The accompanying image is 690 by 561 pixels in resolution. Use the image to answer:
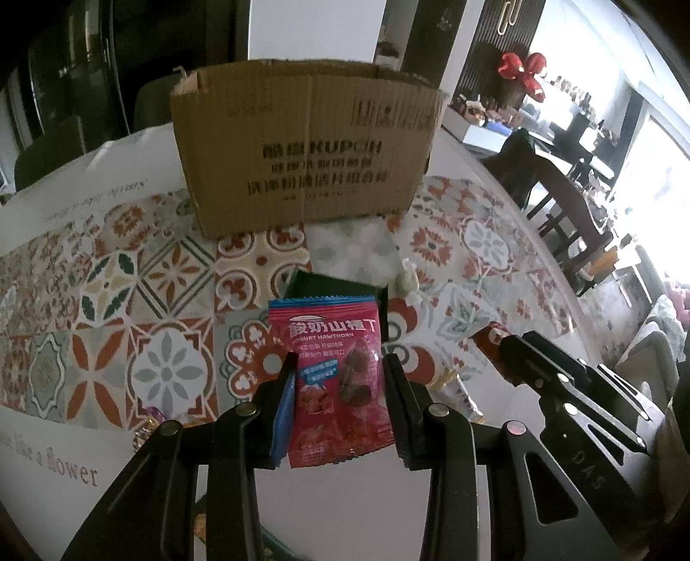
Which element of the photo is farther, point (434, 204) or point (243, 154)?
point (434, 204)

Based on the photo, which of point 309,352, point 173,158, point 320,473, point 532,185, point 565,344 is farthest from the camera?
point 532,185

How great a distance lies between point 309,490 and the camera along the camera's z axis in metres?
0.147

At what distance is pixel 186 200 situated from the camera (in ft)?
0.896

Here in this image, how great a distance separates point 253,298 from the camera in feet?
0.717

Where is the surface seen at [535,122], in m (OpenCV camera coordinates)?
(2.151, -1.896, 1.884)

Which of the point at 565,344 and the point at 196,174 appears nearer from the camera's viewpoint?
the point at 196,174

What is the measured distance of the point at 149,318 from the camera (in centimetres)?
19.3

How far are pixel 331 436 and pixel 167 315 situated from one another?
0.183 meters

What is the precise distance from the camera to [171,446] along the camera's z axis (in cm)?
5.5

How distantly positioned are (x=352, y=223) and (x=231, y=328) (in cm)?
16.6

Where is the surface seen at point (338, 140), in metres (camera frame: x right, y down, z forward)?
(-0.003, -0.125, 0.192)

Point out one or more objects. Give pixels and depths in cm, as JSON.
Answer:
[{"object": "brown cardboard box", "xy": [306, 146], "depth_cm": 18.8}, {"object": "pink yogurt hawthorn packet", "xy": [334, 379], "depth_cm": 10.6}]

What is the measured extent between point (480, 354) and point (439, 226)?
0.162 m

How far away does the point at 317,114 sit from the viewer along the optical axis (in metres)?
0.165

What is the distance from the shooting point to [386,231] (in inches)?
11.13

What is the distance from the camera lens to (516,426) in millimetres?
62

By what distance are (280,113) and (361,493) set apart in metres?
0.279
